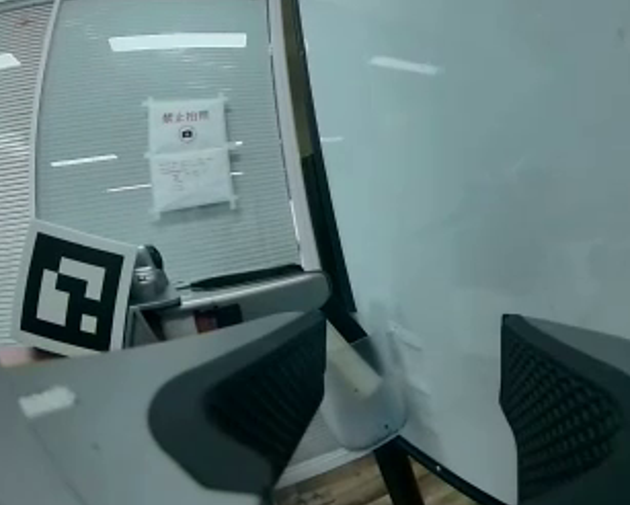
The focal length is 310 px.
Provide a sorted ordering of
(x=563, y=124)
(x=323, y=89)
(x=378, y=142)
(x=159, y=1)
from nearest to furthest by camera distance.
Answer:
(x=563, y=124) < (x=378, y=142) < (x=323, y=89) < (x=159, y=1)

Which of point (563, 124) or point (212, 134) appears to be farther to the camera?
point (212, 134)

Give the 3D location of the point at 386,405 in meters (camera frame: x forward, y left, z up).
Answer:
(0.249, -0.052, -0.127)

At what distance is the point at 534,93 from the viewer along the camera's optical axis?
0.300ft

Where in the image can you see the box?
(362, 397)

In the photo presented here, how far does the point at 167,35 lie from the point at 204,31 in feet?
0.556

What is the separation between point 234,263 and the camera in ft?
4.254

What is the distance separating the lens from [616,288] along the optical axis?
83 mm

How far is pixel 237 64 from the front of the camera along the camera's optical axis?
4.167ft

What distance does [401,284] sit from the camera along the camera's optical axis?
0.231m

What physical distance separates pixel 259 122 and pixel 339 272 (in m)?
1.159

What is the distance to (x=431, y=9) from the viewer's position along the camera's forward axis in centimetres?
12.7

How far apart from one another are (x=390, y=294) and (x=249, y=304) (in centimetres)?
11.1

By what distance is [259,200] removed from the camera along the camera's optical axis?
131.1 cm

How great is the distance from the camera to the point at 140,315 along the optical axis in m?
0.176

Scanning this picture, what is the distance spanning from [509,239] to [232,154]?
1293 millimetres

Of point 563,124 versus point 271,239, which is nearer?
point 563,124

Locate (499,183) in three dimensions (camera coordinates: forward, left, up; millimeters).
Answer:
(123, -84, 29)
